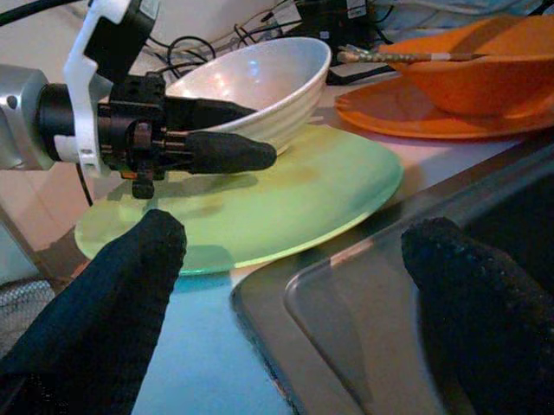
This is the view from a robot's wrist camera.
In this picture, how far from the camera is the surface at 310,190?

~24.6 centimeters.

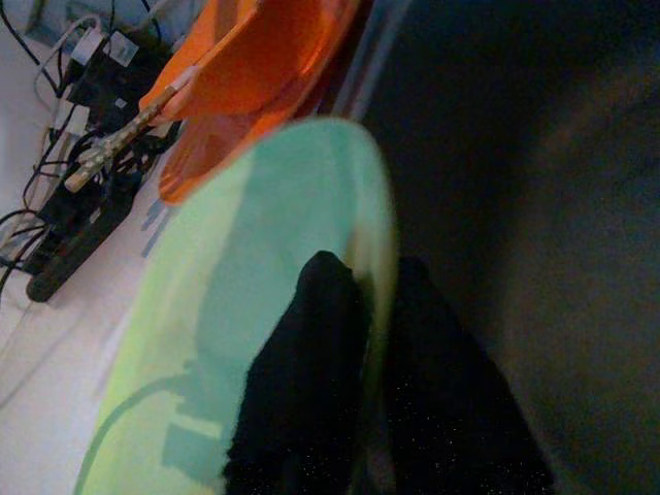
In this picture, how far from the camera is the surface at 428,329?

~6.6 centimeters.

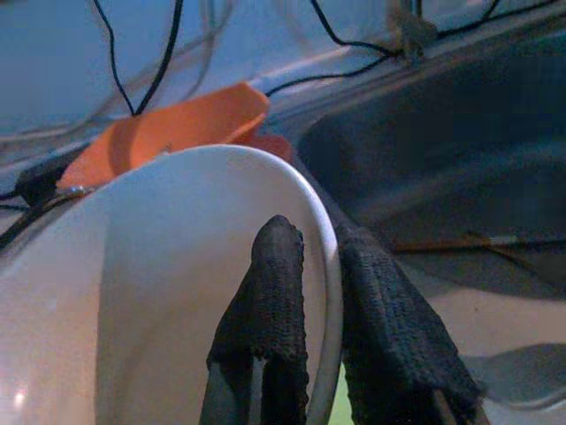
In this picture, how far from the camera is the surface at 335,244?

~8.2 centimeters.

